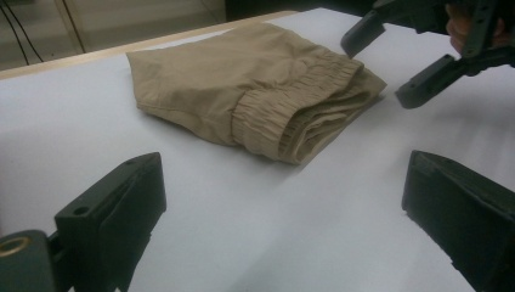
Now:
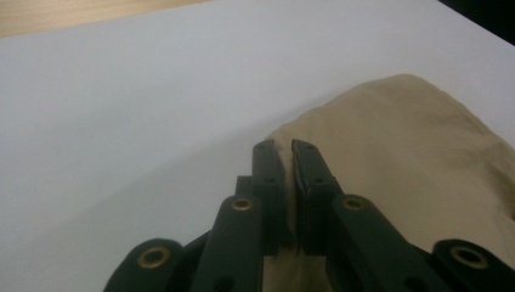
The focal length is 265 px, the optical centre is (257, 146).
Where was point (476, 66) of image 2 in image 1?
[379, 40]
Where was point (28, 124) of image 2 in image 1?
[84, 88]
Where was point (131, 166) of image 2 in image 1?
[130, 96]
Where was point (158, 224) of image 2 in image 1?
[140, 111]
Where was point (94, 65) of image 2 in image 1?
[115, 68]
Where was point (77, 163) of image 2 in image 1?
[104, 97]
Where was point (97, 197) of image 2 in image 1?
[112, 106]
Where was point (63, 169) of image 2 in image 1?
[98, 99]
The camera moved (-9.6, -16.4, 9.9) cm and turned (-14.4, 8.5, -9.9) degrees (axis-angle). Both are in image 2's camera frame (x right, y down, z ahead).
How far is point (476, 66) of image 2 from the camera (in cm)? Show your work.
Match in image 1: (379, 40)
Lens distortion: small
Corrected for the turn = (379, 40) rotated by (14.4, -8.5, 9.9) degrees = (370, -15)
Parallax in x = 370 - 476 = -106 px
Pixels from centre = 370 - 257 = 113 px
Depth = (focal length * move right - pixels from centre * move ahead) / parallax = (265 * (-9.6) - 113 * 9.9) / (-106) = (-2544 - 1118.7) / (-106) = -3662.7 / (-106) = 34.6 cm
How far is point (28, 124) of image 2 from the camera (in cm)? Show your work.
Match in image 1: (84, 88)
Lens distortion: small
Corrected for the turn = (84, 88) rotated by (14.4, -8.5, 9.9) degrees = (18, -42)
Parallax in y = -42 - 124 = -166 px
Pixels from centre = -42 - 146 = -188 px
Depth = (focal length * move down - pixels from centre * move ahead) / parallax = (265 * (-16.4) - (-188) * 9.9) / (-166) = (-4346 - (-1861.2)) / (-166) = -2484.8 / (-166) = 15.0 cm
